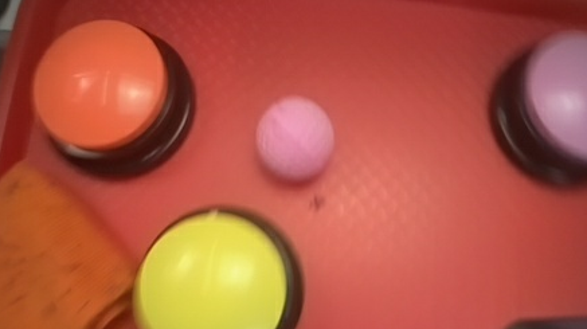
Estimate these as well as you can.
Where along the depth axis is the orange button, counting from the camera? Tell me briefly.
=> The range from the camera to the orange button is 21.7 cm.
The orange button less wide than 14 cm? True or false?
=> true
